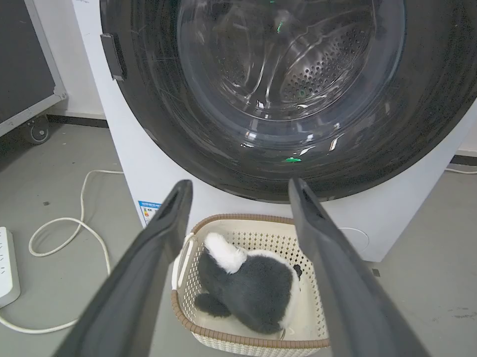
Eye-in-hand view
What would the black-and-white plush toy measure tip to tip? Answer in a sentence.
I'd put the black-and-white plush toy at 205 mm.
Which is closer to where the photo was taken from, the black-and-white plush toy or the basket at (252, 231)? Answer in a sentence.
The closer one is the black-and-white plush toy.
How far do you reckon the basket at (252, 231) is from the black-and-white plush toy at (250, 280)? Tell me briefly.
About 117 mm.
